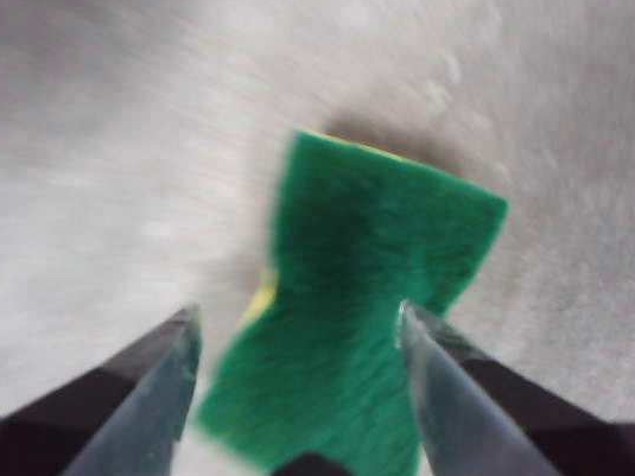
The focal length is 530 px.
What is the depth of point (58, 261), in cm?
20.1
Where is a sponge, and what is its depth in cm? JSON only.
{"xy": [376, 228], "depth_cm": 15.9}
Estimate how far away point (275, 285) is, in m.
0.17
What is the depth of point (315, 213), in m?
0.16
